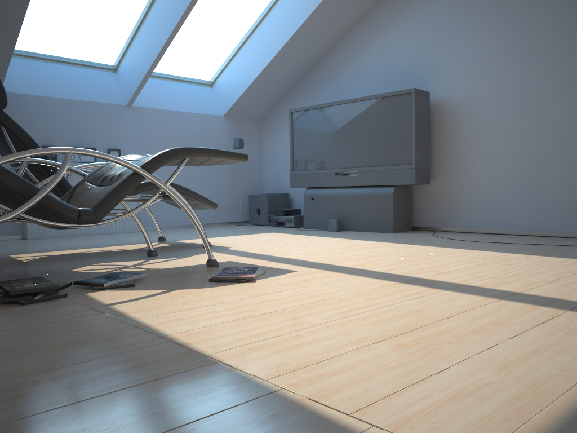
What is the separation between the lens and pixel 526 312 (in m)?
1.74

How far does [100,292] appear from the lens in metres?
2.25

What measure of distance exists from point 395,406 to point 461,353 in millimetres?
402

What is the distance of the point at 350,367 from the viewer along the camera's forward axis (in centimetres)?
123

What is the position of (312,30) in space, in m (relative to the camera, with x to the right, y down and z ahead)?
(0.28, -2.17, 5.83)

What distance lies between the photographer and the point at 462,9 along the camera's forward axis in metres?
4.96

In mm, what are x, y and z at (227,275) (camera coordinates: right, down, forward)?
(-301, 293, 2462)

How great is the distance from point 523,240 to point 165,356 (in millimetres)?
3663

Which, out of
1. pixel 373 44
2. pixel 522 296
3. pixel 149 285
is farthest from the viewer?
pixel 373 44

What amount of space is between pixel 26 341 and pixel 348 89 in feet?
17.1

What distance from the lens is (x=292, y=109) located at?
6028mm

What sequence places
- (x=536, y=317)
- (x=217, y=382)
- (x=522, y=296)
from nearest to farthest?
1. (x=217, y=382)
2. (x=536, y=317)
3. (x=522, y=296)

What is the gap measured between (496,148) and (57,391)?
4.55 metres

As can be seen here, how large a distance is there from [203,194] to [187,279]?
421 centimetres

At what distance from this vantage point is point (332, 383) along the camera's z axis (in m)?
1.13

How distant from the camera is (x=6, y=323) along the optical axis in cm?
172

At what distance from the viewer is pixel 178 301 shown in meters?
2.03

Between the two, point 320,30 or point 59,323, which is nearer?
point 59,323

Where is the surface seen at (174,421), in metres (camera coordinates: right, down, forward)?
(-0.22, 0.39, 0.95)

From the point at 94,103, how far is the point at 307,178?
258 cm

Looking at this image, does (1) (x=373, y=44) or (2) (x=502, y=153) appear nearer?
(2) (x=502, y=153)

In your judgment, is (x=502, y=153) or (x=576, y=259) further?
(x=502, y=153)

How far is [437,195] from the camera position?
5.25 meters
